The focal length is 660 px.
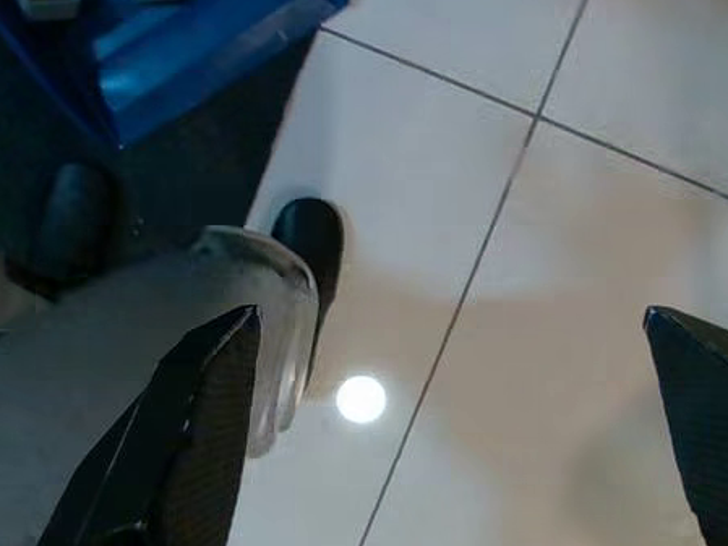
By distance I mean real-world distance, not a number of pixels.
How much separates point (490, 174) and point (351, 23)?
7.84 inches

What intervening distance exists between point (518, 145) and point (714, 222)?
0.732ft

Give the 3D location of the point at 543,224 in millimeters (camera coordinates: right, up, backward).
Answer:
(182, 49, -649)

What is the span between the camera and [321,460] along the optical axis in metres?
0.692

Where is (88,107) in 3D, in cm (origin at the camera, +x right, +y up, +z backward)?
(-25.1, 15.1, -59.7)

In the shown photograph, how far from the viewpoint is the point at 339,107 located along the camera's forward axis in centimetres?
62.8

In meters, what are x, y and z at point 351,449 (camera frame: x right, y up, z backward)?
(-0.013, -0.184, -0.691)

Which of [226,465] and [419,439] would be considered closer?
[226,465]

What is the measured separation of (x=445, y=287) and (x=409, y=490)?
0.222 metres

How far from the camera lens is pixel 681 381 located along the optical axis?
0.099 metres

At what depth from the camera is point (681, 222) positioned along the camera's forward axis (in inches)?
25.60

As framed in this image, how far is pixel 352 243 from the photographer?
654 millimetres

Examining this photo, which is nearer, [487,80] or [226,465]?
[226,465]

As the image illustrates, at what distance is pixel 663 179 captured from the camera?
643 mm

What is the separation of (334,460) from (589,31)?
507 mm

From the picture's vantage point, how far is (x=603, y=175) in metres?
0.641

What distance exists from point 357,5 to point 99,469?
602mm

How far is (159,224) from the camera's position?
0.650 metres

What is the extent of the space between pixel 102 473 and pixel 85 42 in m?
0.615

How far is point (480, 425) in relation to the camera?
2.254 feet
